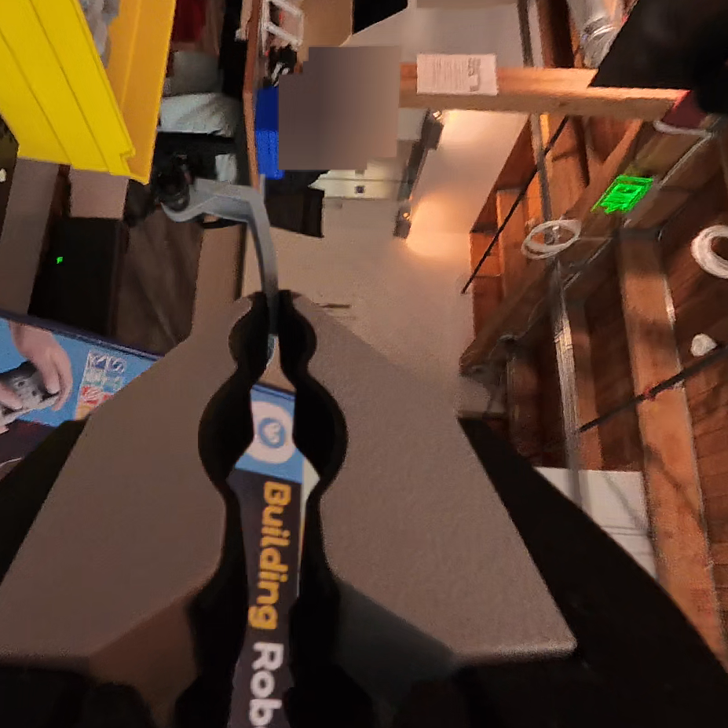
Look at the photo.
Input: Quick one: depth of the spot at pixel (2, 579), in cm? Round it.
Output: 7 cm
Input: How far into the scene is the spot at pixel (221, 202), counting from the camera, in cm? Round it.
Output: 14 cm
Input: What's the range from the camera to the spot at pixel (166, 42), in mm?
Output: 464 mm
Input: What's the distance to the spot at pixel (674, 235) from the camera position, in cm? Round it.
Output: 474 cm
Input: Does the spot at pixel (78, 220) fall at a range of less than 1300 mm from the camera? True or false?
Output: true
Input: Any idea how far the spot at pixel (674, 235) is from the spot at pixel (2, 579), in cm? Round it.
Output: 522 cm
